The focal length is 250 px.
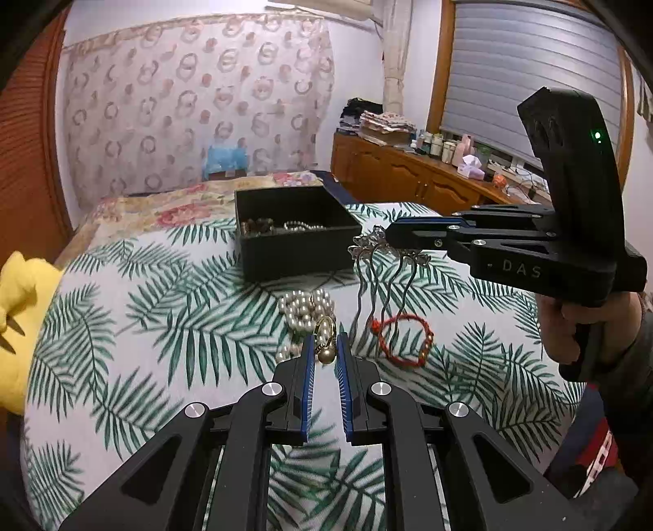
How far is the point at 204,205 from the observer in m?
1.06

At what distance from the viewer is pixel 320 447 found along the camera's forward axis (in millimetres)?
143

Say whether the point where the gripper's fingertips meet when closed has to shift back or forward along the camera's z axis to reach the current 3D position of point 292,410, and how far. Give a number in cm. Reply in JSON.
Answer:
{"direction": "back", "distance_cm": 5.8}

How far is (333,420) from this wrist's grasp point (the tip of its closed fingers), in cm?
7.3

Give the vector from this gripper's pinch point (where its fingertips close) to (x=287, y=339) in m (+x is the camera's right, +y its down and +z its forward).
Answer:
(-0.033, 0.018, 0.081)

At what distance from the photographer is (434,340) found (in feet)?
0.74

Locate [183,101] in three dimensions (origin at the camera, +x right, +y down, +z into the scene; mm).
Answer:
(-1090, -1351, 1325)

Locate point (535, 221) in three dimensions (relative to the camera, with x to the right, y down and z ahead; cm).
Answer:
(14.4, -3.9, 12.5)

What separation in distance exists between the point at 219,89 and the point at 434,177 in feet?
5.62

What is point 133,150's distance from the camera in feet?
4.35

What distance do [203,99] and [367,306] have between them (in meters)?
2.07

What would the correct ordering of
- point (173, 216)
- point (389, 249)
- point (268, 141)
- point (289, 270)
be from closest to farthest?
1. point (389, 249)
2. point (289, 270)
3. point (173, 216)
4. point (268, 141)

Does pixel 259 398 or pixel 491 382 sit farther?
pixel 491 382

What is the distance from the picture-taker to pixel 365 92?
188.5 centimetres

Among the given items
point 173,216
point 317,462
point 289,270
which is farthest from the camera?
point 173,216

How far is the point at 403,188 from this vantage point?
1.55m

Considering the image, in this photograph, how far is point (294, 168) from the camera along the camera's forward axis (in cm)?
208.8

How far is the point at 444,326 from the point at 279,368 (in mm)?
205

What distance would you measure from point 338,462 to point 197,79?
2223 mm

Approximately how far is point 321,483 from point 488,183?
1643 mm

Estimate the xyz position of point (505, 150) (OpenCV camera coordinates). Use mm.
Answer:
(1198, -858, 1199)

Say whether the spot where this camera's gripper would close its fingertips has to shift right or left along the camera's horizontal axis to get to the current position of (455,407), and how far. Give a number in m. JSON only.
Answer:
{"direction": "right", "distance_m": 0.041}

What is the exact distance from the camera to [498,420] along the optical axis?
0.16 meters

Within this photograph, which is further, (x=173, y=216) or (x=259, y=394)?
(x=173, y=216)

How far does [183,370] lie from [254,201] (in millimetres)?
237

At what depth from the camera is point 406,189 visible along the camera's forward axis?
5.016ft
